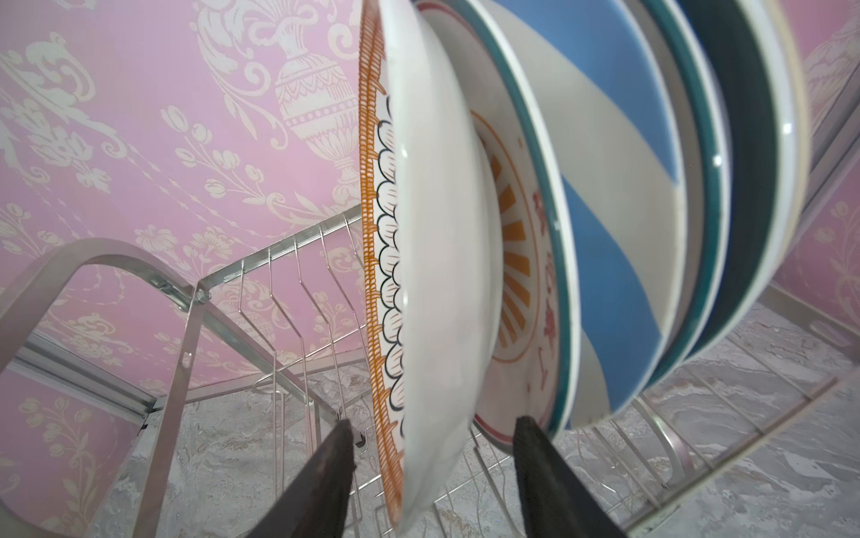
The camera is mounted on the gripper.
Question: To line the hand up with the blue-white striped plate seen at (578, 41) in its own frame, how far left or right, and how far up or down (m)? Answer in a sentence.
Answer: The in-plane displacement from the gripper axis to the blue-white striped plate seen at (578, 41) amounts to 0.035 meters to the right and 0.099 meters up.

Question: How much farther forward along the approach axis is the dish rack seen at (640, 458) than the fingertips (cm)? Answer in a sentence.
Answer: In the gripper's forward direction, the gap from the tips to the dish rack seen at (640, 458) measures 16.3 centimeters.

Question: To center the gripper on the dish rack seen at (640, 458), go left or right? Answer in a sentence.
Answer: The dish rack seen at (640, 458) is positioned to the gripper's right.

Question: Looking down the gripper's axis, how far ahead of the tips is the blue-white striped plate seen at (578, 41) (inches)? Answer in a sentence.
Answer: Only counting the approach direction, the blue-white striped plate seen at (578, 41) is forward of the fingertip plane by 0.9 inches.

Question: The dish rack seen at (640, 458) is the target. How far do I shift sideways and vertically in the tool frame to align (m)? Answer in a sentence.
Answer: The sideways and vertical offset from the gripper's axis to the dish rack seen at (640, 458) is 0.256 meters to the right and 0.278 meters down.

